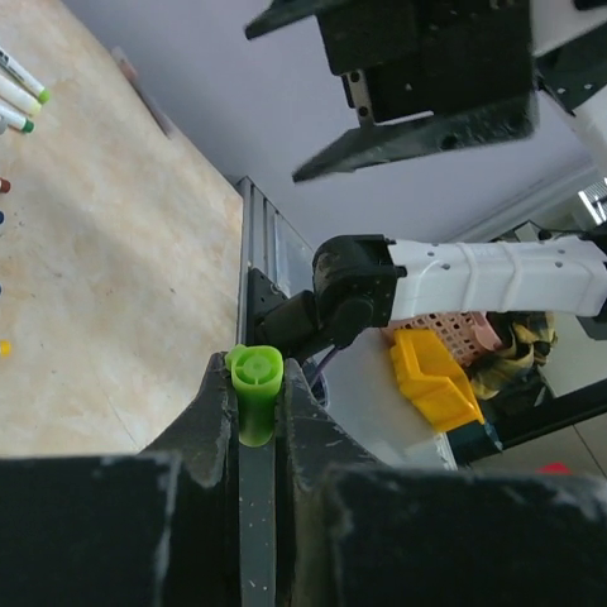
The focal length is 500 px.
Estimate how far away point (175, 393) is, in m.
0.368
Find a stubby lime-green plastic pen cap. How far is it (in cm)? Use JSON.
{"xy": [256, 366], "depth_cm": 12.0}
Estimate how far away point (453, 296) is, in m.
0.441
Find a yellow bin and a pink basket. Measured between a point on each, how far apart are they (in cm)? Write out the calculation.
Yellow bin: at (433, 380), depth ≈ 78.9 cm
Pink basket: at (469, 335), depth ≈ 88.6 cm
Offset across the image ≈ 12.0 cm
Depth offset = 88.6 − 78.9 = 9.7 cm
Total distance = √(offset across the image² + depth offset²) = √(12.0² + 9.7²) = 15.4 cm
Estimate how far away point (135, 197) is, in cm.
45.8
